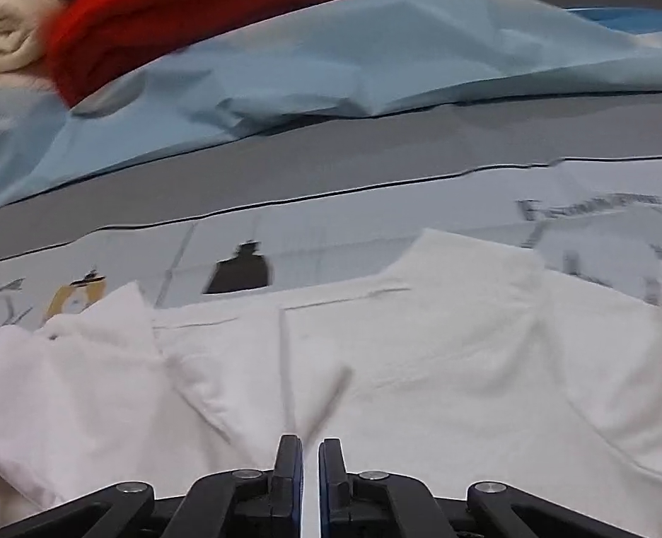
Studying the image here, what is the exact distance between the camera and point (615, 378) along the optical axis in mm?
277

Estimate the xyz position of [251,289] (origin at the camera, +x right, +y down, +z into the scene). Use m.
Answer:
(-0.063, 0.016, 0.415)

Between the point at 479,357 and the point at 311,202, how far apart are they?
24.0 centimetres

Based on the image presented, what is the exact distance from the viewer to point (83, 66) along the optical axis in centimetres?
70.0

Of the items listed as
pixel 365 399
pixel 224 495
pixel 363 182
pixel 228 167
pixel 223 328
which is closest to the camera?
pixel 224 495

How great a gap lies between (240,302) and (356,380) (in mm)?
128

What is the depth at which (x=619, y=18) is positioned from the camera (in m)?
0.717

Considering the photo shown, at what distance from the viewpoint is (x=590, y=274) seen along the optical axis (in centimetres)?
34.4

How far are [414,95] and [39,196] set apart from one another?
546 millimetres

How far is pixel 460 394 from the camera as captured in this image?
298mm

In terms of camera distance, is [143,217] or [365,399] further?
[143,217]

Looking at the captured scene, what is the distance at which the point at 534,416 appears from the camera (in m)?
0.274

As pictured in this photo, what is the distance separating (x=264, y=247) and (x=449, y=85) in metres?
0.296

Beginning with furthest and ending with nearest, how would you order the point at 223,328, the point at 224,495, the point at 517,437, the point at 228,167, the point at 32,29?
1. the point at 32,29
2. the point at 228,167
3. the point at 223,328
4. the point at 517,437
5. the point at 224,495

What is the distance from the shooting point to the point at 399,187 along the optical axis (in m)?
0.479

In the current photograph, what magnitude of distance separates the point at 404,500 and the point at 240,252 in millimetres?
388

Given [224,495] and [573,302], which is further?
[573,302]

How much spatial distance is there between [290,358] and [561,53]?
1.591 feet

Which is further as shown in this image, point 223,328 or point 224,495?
point 223,328

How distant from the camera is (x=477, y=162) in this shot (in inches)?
19.08

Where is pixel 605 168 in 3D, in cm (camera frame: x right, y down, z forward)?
(25.1, -9.7, 43.5)

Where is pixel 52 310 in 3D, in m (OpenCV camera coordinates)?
(-0.268, 0.035, 0.461)

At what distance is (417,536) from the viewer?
7.1 cm
